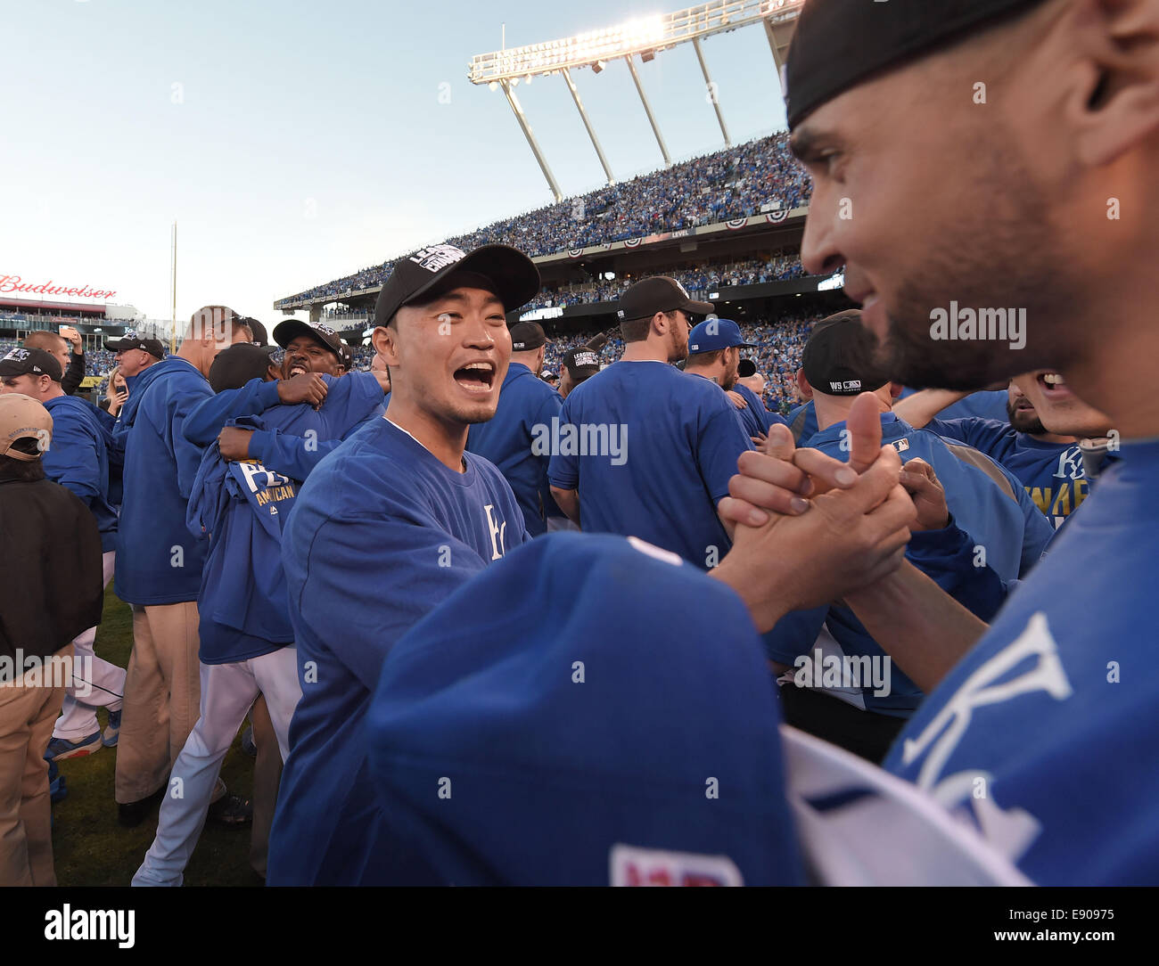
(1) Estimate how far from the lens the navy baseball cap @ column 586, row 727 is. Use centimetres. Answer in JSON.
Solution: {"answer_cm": 36.8}
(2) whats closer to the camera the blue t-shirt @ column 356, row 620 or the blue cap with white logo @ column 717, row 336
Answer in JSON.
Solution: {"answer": "blue t-shirt"}
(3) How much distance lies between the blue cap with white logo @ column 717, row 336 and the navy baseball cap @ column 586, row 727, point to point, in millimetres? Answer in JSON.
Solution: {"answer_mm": 2119}
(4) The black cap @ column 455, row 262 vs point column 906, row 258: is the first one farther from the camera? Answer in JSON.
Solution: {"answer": true}
